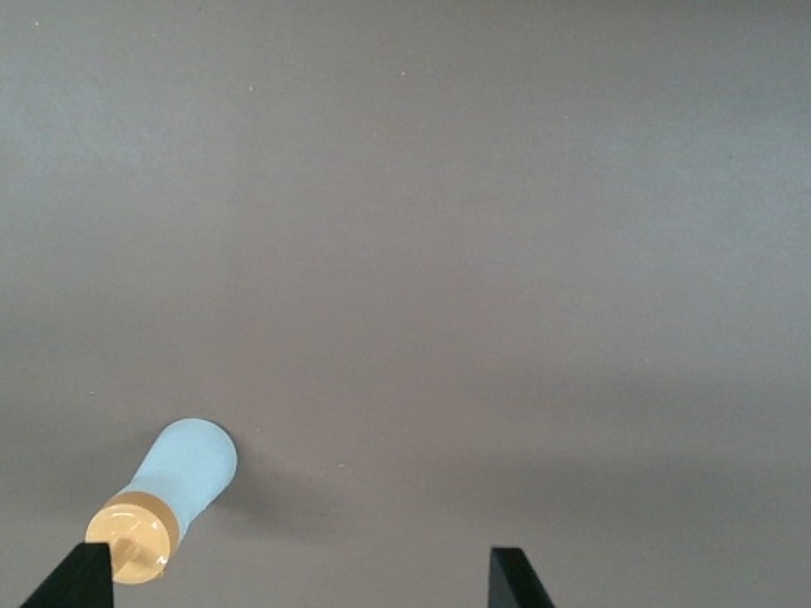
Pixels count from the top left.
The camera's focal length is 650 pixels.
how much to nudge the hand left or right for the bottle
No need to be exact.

10 cm left

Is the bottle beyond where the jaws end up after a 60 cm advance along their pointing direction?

No

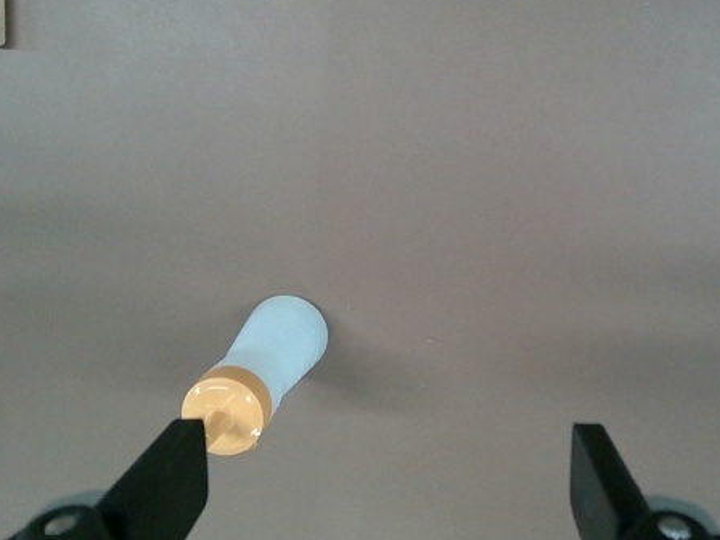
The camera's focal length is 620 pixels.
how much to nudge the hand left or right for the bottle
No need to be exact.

11 cm left

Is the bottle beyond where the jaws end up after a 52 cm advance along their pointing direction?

No

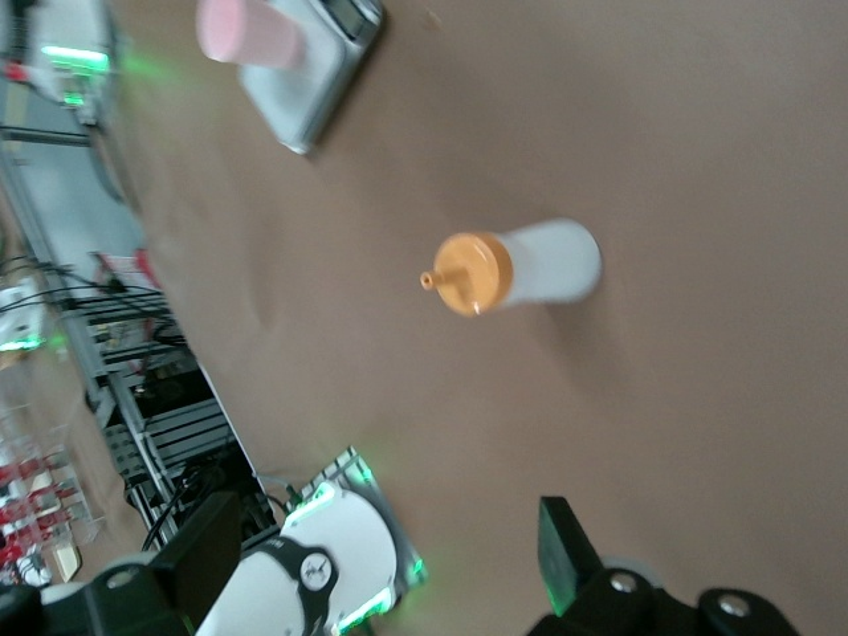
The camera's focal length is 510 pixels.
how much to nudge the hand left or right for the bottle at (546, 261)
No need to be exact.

10 cm right

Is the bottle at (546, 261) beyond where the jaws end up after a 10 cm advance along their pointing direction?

Yes

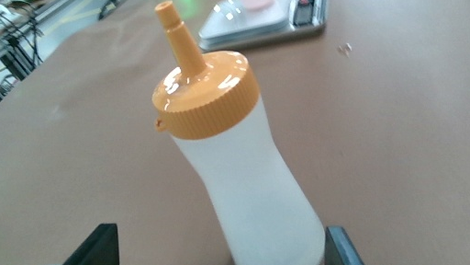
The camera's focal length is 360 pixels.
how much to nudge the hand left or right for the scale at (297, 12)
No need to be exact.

9 cm right

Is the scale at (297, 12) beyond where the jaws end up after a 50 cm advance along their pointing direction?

No

